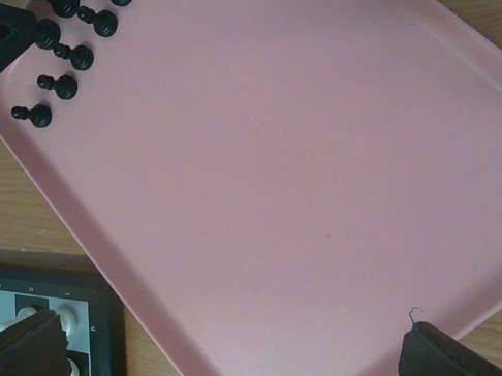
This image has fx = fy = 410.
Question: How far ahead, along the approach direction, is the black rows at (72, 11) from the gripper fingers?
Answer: About 207 mm along the axis.

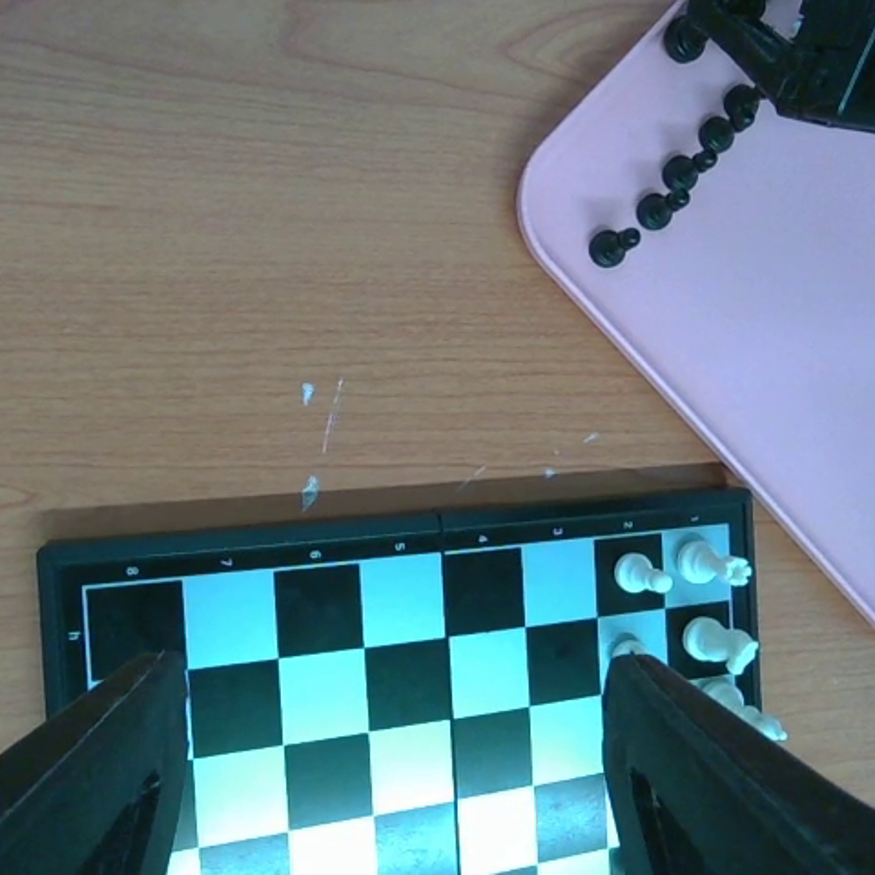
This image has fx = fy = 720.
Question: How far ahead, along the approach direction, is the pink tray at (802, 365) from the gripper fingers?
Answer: About 243 mm along the axis.

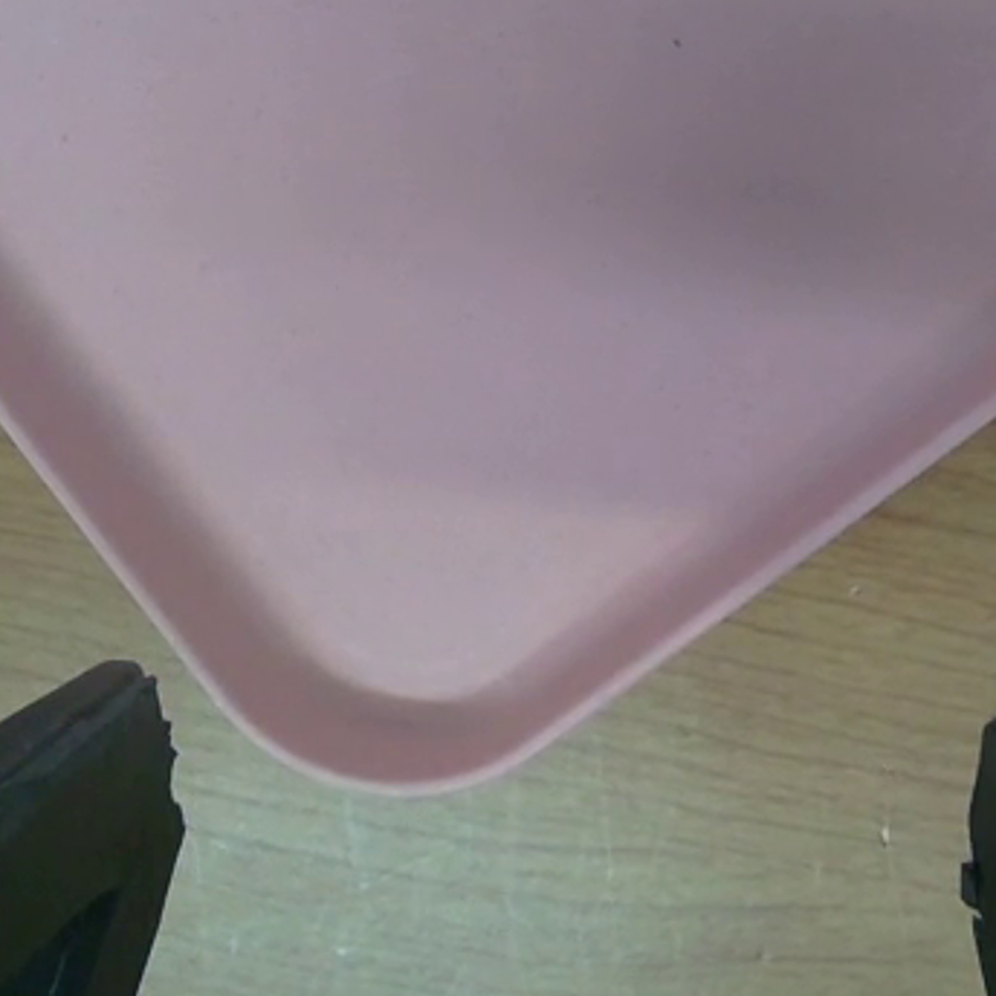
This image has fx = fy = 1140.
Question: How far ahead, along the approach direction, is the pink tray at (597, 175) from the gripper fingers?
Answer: About 93 mm along the axis.

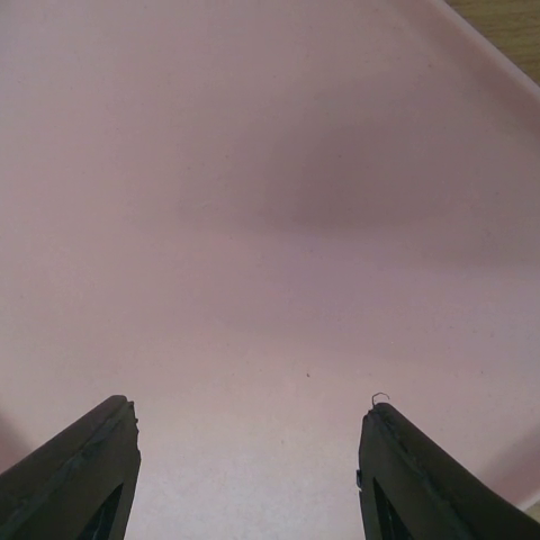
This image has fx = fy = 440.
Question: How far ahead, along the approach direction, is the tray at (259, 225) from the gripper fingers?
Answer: About 70 mm along the axis.

